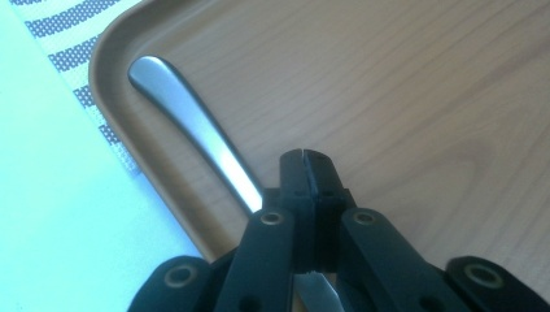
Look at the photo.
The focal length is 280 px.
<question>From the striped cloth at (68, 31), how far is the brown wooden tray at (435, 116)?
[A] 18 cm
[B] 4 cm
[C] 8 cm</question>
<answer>[A]</answer>
